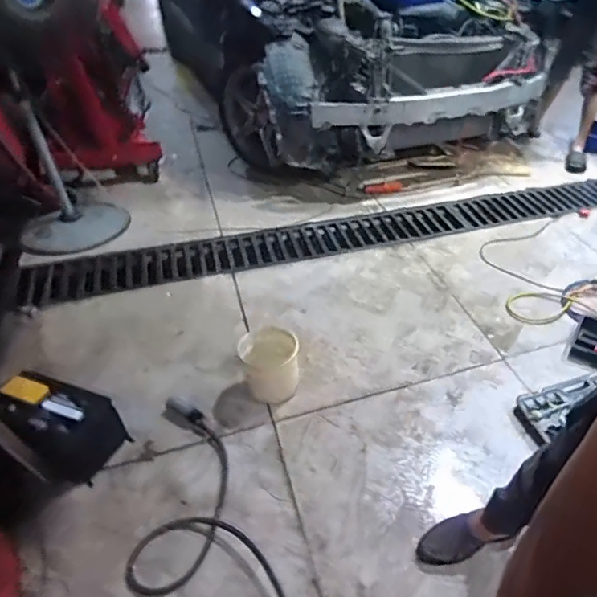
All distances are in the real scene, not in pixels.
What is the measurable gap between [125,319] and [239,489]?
79.3cm

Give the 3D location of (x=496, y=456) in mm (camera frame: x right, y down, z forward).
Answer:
(566, 453, 1238)

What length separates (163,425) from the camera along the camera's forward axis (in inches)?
56.99

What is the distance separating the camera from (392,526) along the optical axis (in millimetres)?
1142

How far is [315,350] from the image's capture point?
1642 millimetres

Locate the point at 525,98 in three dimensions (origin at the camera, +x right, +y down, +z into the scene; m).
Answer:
(1.185, -1.034, 2.298)

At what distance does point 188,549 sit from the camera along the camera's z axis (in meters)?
1.143

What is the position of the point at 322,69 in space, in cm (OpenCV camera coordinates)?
(14.0, -109.4, 231.9)

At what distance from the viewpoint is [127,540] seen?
112.9cm

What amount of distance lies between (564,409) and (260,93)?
1.877m

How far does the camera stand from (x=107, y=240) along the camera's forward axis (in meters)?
2.253

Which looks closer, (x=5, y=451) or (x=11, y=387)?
(x=5, y=451)

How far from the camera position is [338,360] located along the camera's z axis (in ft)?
5.241

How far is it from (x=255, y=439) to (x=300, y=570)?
40.0 centimetres

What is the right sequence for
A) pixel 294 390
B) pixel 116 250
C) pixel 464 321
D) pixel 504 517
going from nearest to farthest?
pixel 504 517 → pixel 294 390 → pixel 464 321 → pixel 116 250

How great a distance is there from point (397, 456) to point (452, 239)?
1.180 m

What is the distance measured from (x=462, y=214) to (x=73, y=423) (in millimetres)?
1899

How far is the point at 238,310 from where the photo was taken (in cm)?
185.0

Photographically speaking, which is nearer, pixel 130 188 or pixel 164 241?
pixel 164 241

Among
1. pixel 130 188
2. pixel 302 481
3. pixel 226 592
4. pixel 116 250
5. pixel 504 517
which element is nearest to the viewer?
pixel 504 517

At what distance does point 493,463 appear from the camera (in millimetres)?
1221

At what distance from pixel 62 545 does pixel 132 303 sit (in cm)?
82.2
